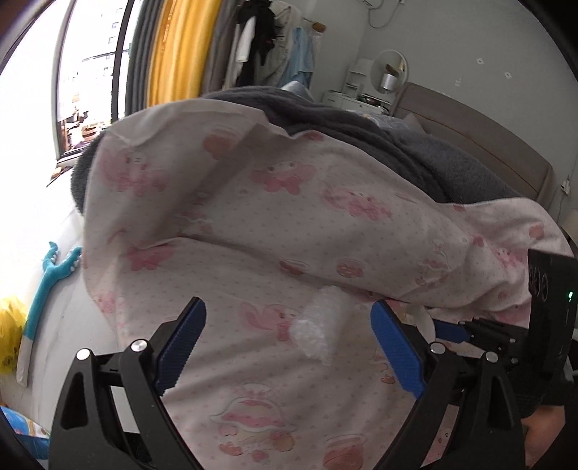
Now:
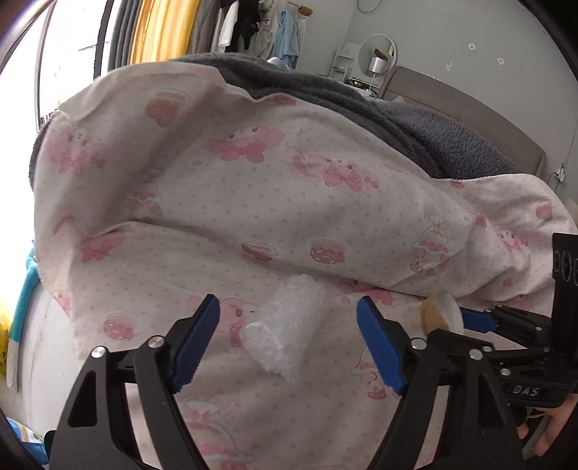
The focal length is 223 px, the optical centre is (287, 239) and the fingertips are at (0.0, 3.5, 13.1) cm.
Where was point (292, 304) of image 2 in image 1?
[327, 307]
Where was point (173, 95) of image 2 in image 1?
[226, 132]
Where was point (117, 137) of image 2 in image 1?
[178, 166]
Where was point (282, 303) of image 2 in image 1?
[320, 306]
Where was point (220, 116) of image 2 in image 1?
[260, 149]
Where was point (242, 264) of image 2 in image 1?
[281, 277]
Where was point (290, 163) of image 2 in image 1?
[322, 196]
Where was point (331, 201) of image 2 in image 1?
[354, 228]
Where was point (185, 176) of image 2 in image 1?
[234, 203]
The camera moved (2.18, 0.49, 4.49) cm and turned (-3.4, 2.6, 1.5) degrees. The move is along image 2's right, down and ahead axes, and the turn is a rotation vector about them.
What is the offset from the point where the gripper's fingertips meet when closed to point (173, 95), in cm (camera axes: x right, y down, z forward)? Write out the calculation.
Same point in image 1: (226, 132)
Lens distortion: too large to triangulate
Estimated depth ≈ 13.1 cm
Right of the camera ≈ -8.9 cm
Down from the camera ≈ -11.3 cm
From the fingertips = (right, down, depth) − fingertips = (-8.9, -11.3, 13.1) − (0.0, 3.5, 13.1) = (-8.9, -14.8, 0.0) cm
Is that point where the fingertips would close? no
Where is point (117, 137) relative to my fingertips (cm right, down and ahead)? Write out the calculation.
Same point in image 1: (178, 166)
Lens distortion: too large to triangulate
Estimated depth ≈ 11.9 cm
Right of the camera ≈ -13.0 cm
Down from the camera ≈ -7.8 cm
From the fingertips = (right, down, depth) − fingertips = (-13.0, -7.8, 11.9) − (0.0, 3.5, 13.1) = (-13.0, -11.3, -1.2) cm
Is that point where the fingertips would close? no
